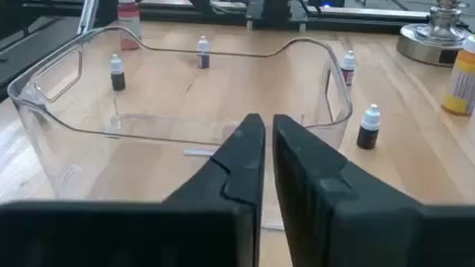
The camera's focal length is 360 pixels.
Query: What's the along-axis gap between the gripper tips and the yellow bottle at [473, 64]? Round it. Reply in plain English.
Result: Along the tool axis, the yellow bottle at [473, 64] sits beyond the tool tip by 29 centimetres.
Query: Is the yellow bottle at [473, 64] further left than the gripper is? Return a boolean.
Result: False
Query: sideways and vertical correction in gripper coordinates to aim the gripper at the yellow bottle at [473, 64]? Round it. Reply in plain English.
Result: To center the yellow bottle at [473, 64] on the tool axis, the gripper moves 27 centimetres to the right and 7 centimetres down.
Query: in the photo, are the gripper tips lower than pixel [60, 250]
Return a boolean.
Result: False.
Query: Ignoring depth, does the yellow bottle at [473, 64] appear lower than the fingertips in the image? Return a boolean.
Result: False.
